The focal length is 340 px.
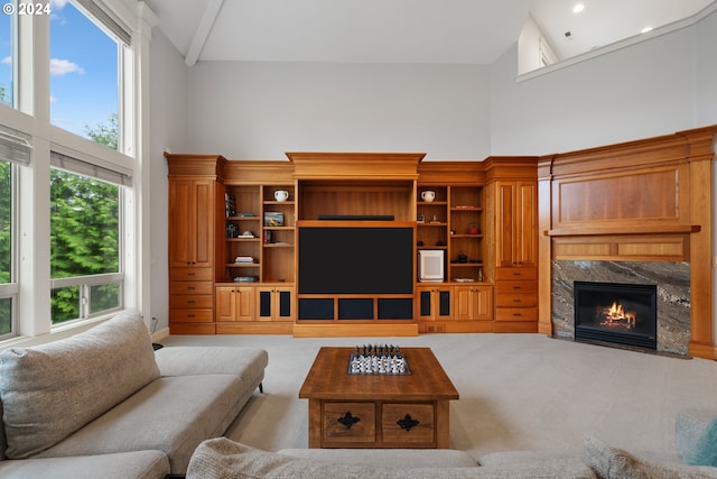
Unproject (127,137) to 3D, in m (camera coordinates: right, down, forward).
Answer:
(-2.72, -1.20, 3.99)

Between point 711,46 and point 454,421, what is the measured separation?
5127 mm

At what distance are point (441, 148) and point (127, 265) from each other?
4686 mm

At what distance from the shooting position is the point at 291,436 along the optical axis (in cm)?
215

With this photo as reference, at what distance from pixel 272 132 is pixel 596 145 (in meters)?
4.72

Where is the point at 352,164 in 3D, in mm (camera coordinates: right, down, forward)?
(-85, -1041, 4719)

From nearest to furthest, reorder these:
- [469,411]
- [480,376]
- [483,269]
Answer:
1. [469,411]
2. [480,376]
3. [483,269]

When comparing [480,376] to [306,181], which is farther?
[306,181]

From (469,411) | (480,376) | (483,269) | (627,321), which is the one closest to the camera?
(469,411)

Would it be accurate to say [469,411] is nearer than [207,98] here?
Yes

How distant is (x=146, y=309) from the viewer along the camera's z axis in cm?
412

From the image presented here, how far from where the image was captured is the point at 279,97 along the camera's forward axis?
540 cm

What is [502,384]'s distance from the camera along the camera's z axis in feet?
9.93

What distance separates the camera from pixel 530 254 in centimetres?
485

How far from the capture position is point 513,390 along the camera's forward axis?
2.88 meters

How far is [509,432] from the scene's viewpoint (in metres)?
2.23

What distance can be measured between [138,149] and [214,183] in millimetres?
970

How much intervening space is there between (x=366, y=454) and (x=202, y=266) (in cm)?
416

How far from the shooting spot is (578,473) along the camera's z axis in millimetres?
625

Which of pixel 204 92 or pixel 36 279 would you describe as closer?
pixel 36 279

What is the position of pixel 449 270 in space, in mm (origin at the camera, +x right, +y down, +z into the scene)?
(1414, 486, 5270)

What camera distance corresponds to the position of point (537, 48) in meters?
5.54

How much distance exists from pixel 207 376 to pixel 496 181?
14.2ft
